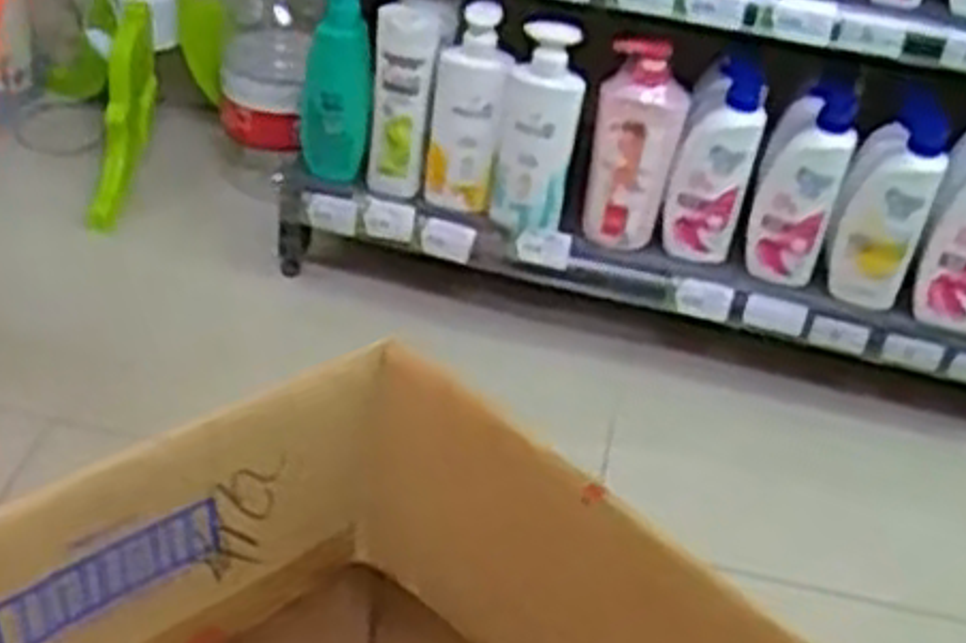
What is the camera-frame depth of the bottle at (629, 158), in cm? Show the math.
Edge pixels: (656, 40), (614, 251)
Real span across the view ≈ 23.5 cm
Span in the image = √((656 − 614)² + (251 − 40)²) = 215 px
Focal length ≈ 1380 px
Depth = focal length × real span / span in the image = 1380 × 23.5 / 215 = 150.8 cm
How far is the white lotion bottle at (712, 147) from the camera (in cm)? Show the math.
Edge pixels: (747, 57), (685, 263)
Real span across the view ≈ 23.3 cm
Span in the image = √((747 − 685)² + (263 − 57)²) = 215 px
Depth = focal length × real span / span in the image = 1380 × 23.3 / 215 = 149.6 cm
